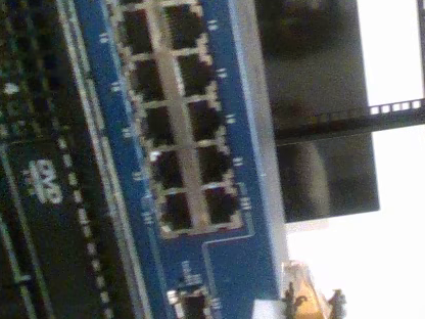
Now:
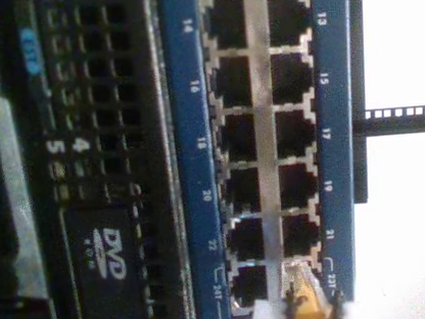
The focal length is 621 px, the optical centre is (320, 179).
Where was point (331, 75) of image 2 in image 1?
[218, 22]
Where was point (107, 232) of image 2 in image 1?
[41, 163]
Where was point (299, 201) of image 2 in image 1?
[208, 135]
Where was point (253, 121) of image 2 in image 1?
[157, 64]
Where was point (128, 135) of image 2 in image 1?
[48, 78]
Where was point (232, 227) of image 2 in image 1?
[153, 159]
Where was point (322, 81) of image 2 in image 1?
[210, 27]
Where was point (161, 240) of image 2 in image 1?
[87, 168]
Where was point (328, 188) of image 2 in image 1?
[230, 121]
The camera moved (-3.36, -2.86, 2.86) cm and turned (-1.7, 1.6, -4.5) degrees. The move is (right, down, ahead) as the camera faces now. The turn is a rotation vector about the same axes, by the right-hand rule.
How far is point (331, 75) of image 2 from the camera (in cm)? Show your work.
Match in image 1: (218, 22)
Lens distortion: small
Corrected for the turn = (218, 22) rotated by (1.7, -1.6, 4.5) degrees = (213, -7)
Shift in x = 213 - 331 = -118 px
Pixels from centre = 213 - 320 = -107 px
Depth = (focal length · move right - pixels from centre · move ahead) / shift = (621 · (-3.36) - (-107) · 2.86) / (-118) = (-2086.56 - (-306.02)) / (-118) = -1780.54 / (-118) = 15.1 cm
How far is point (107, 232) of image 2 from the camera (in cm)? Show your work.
Match in image 1: (41, 163)
Lens distortion: small
Corrected for the turn = (41, 163) rotated by (1.7, -1.6, 4.5) degrees = (22, 121)
Shift in y = 121 - 232 = -111 px
Pixels from centre = 121 - 179 = -58 px
Depth = (focal length · move down - pixels from centre · move ahead) / shift = (621 · (-2.86) - (-58) · 2.86) / (-111) = (-1776.06 - (-165.88)) / (-111) = -1610.18 / (-111) = 14.5 cm
